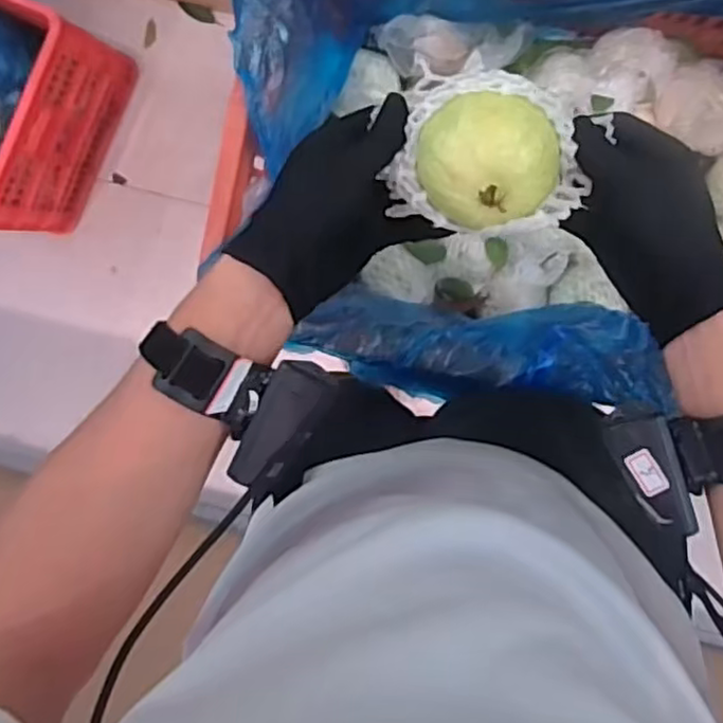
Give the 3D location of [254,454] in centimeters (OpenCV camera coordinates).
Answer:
(-5.4, 4.6, 40.3)

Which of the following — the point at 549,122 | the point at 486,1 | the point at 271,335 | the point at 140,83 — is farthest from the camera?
the point at 140,83

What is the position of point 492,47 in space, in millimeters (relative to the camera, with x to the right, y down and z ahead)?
(146, -349, 733)

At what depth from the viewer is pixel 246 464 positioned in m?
0.40

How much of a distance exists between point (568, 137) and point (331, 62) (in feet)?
1.40

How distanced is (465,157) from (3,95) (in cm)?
133.7

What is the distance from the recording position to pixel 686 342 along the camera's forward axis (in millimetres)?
370

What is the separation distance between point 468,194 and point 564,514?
203 mm

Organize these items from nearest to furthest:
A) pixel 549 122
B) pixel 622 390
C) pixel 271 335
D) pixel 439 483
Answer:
pixel 549 122
pixel 271 335
pixel 439 483
pixel 622 390

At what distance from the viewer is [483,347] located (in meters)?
0.61

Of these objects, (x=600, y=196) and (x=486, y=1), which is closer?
(x=600, y=196)

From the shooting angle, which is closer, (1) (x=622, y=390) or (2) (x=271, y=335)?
(2) (x=271, y=335)

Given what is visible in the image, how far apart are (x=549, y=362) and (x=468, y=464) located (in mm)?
150

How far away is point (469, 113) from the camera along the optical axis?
0.36 meters

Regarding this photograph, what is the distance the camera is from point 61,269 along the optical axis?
5.499 feet

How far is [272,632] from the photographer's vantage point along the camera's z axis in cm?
32.4

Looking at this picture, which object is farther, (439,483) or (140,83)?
(140,83)

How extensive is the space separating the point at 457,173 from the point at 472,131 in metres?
0.02

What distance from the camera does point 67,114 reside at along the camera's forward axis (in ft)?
4.35

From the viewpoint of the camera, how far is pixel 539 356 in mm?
595

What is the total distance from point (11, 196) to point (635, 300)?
1229 mm

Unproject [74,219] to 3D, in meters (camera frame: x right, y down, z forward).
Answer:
(-0.578, -0.301, 1.506)

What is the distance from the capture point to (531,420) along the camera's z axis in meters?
0.60
